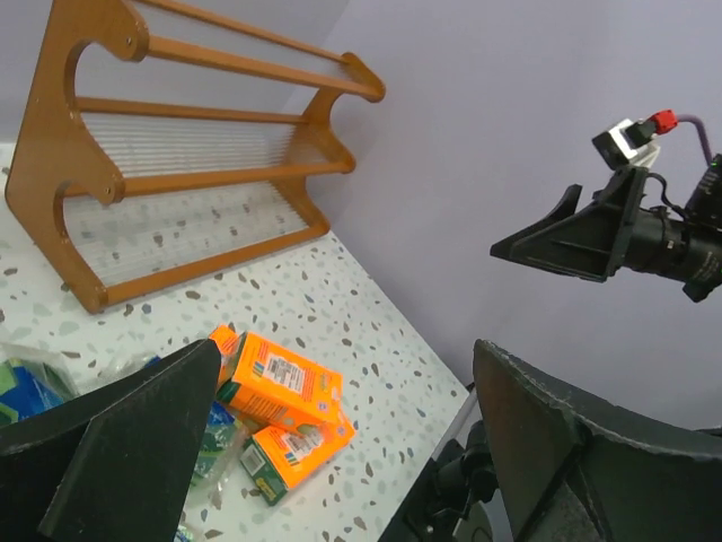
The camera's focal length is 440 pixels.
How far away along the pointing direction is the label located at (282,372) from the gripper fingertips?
~16.7 cm

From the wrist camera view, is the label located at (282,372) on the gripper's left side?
Yes

